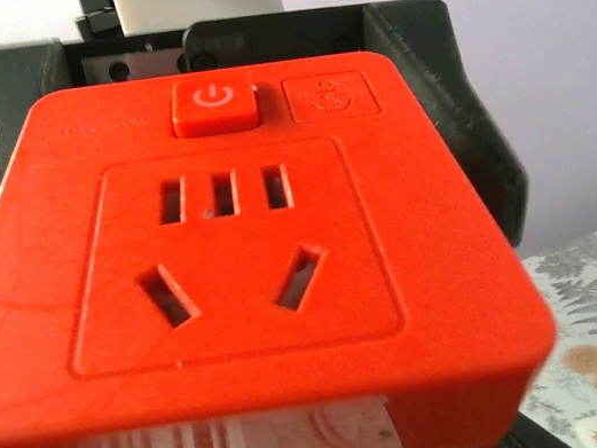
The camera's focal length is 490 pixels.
Give me the range from the camera to the point at (363,72). Tell me briefly.
Answer:
8cm, roughly.
farther from camera: the point at (196,427) than the point at (13,39)? Yes or no?
Answer:
No
Kindly provide the distance between the point at (196,427) and the point at (13,39). Tell me briefly.
Answer:
roughly 70cm
Along the viewing direction, how far away is the point at (347,185)? Tell me briefly.
Answer:
Roughly 6cm from the viewpoint.
camera to the point at (442,96) distance pls
Tell me briefly.
Answer:
10cm.
Where along the depth axis is the point at (495,39), counting from the camera? Answer in a sentence.
Answer:
It's 64cm away.
Would the point at (575,386) be more than 20cm from the camera in this shot? Yes or no?
Answer:
Yes
